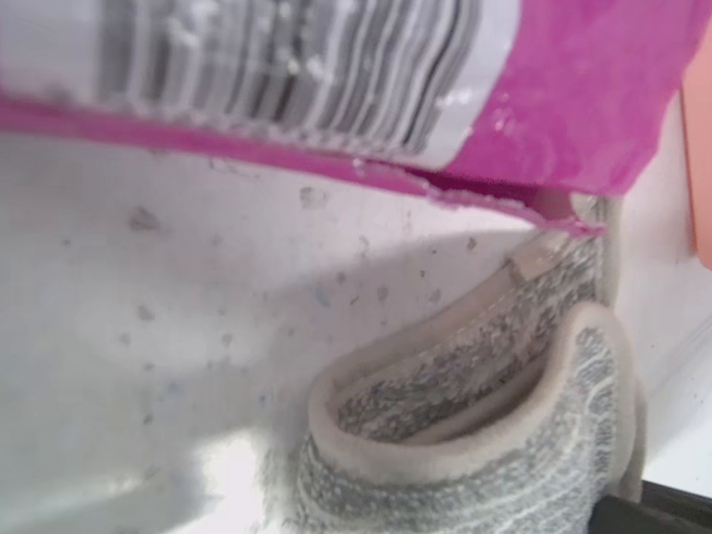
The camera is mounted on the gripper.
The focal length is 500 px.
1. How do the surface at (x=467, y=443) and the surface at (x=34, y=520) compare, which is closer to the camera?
surface at (x=34, y=520)
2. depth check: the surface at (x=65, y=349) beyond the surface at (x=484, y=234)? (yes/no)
no
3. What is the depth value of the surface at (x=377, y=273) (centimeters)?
11.6
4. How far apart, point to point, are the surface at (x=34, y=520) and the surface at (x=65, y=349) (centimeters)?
2.9
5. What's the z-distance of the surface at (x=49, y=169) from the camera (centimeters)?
7.6
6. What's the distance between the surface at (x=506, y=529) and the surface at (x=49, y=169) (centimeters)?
12.6
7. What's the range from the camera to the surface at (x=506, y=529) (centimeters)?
12.7
